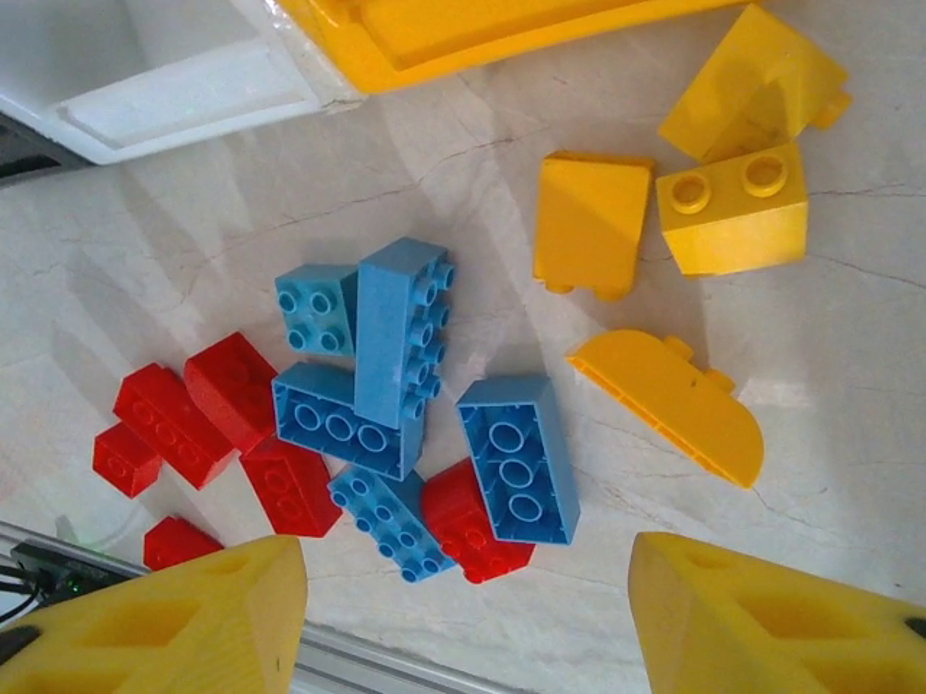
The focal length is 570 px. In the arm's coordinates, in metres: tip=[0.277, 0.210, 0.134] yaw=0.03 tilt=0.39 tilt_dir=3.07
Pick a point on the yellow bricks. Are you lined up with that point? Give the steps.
Yellow bricks: pixel (731, 210)
Spot straight below the gripper: (578, 351)
Error right in the image: about 0.034 m
Error up in the image: about 0.045 m
Image right, in the arm's axes = (cos(yaw), sin(yaw)) = (cos(0.03), sin(0.03)) = (1.000, 0.030)
Image up, in the arm's axes = (-sin(yaw), cos(yaw)) = (-0.030, 1.000)
Move = error right * image right + error up * image up = 0.034 * (1.000, 0.030) + 0.045 * (-0.030, 1.000) = (0.033, 0.046) m
Goal = tip + move = (0.277, 0.210) + (0.033, 0.046) = (0.310, 0.256) m
Length of the move = sqrt(0.033^2 + 0.046^2) = 0.057 m
Lined up (within 0.02 m)? 0.057 >= 0.02, so no
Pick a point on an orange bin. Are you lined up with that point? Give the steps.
Orange bin: pixel (478, 29)
Spot straight below the gripper: (578, 351)
Error right in the image: about -0.028 m
Error up in the image: about 0.085 m
Image right, in the arm's axes = (cos(yaw), sin(yaw)) = (cos(0.03), sin(0.03)) = (1.000, 0.030)
Image up, in the arm's axes = (-sin(yaw), cos(yaw)) = (-0.030, 1.000)
Move = error right * image right + error up * image up = -0.028 * (1.000, 0.030) + 0.085 * (-0.030, 1.000) = (-0.031, 0.084) m
Goal = tip + move = (0.277, 0.210) + (-0.031, 0.084) = (0.246, 0.294) m
Length of the move = sqrt((-0.031)^2 + 0.084^2) = 0.090 m
Lined up (within 0.02 m)? 0.090 >= 0.02, so no
